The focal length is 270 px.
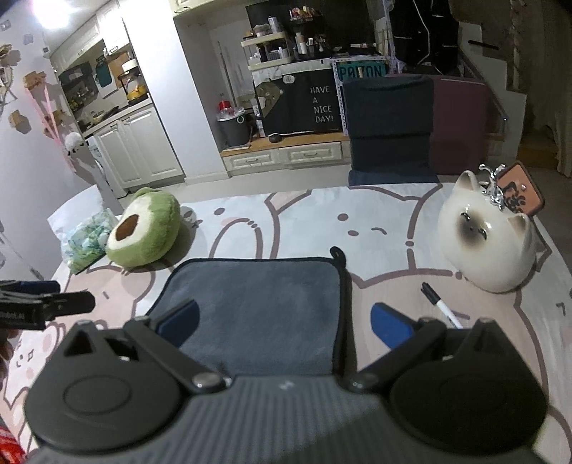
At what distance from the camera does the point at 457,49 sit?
1.100 meters

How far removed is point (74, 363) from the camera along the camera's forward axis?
5.0 centimetres

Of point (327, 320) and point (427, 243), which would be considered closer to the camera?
point (327, 320)

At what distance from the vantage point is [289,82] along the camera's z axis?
5.470ft

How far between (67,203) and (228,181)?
5.790 ft

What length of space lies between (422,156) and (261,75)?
1317 millimetres

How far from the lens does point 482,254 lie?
0.870 feet

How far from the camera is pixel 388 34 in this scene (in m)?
1.223

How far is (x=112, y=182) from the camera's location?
242.1 cm

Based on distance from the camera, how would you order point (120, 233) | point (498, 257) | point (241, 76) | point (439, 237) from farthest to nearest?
point (241, 76)
point (120, 233)
point (439, 237)
point (498, 257)

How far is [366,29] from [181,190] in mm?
2143

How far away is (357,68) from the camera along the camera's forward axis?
1456 mm

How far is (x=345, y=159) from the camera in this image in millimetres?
1958

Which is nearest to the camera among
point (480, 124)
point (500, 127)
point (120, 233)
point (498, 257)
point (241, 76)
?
point (498, 257)

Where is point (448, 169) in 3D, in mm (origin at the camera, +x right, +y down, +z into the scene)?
(1168, -531, 1597)

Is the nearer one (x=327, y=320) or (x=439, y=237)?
(x=327, y=320)

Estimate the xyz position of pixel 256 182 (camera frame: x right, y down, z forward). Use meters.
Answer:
(-0.237, -0.481, 2.076)

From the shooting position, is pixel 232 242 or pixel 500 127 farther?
pixel 500 127

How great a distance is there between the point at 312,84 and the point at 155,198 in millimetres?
1618

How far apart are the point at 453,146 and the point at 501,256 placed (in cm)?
163.5

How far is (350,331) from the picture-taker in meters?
0.307

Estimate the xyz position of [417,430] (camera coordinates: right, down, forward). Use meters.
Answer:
(0.025, 0.036, 0.037)

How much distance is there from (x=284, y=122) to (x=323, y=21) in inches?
34.47
